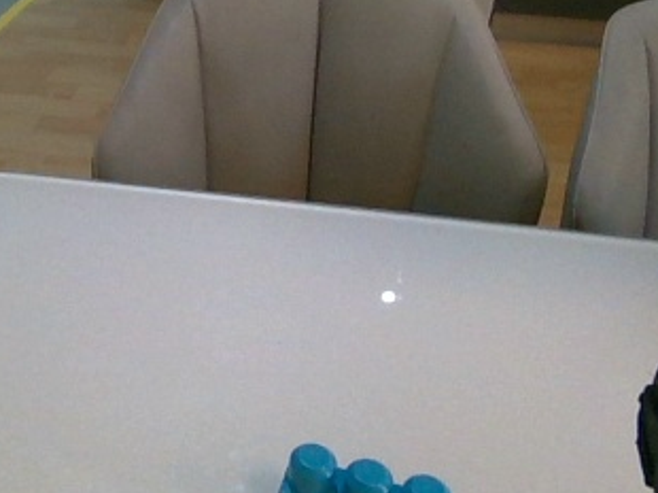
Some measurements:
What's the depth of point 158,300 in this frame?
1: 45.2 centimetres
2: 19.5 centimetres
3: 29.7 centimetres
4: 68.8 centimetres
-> 4
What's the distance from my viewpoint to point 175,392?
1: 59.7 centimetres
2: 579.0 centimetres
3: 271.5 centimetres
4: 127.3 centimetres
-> 1
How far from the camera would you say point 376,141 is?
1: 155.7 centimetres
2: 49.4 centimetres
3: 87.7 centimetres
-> 3
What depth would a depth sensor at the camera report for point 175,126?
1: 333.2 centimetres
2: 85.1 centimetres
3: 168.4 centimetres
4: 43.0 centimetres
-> 2
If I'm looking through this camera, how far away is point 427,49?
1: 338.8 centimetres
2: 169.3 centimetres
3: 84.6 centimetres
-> 3
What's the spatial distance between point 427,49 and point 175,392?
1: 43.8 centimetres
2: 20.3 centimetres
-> 1
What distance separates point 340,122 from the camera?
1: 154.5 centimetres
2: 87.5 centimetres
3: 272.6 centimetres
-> 2
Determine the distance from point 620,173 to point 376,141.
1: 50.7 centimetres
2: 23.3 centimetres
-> 2
